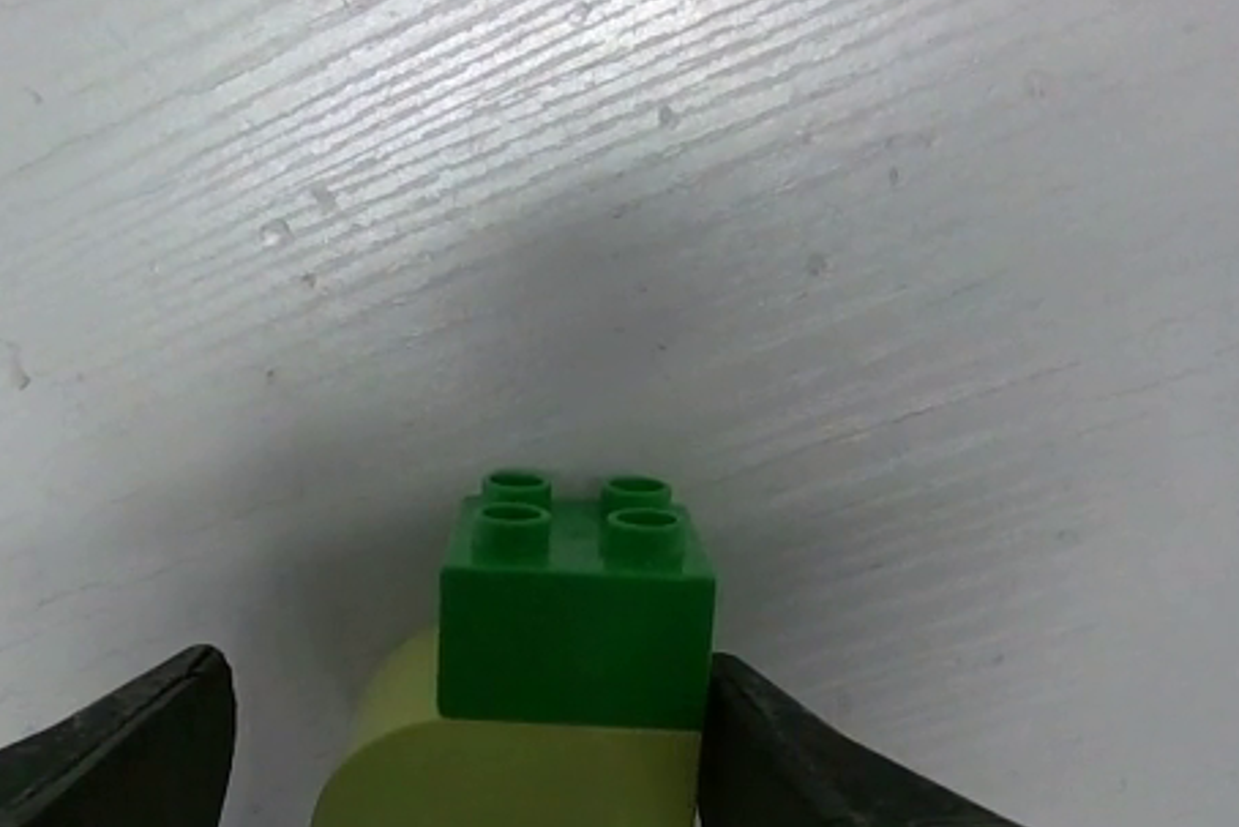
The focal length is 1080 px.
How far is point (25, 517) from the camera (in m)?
0.15
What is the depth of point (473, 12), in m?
0.13
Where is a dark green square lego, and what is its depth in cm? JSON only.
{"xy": [579, 601], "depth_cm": 12.1}
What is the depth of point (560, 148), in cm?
13.6
